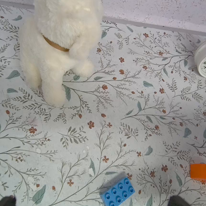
How wide does the light-blue oblong brick at [117, 193] measure? [centimetres] -> 3.4 centimetres
What is the longest dimension of the light-blue oblong brick at [117, 193]? [centimetres] -> 6.6 centimetres
How far does the light-blue oblong brick at [117, 193] lie from the point of view of this shot? [centimetres] -> 31.5 centimetres
From this vantage point, how far off is the red asterisk at [205, 174]? [centimetres] -> 36.2 centimetres
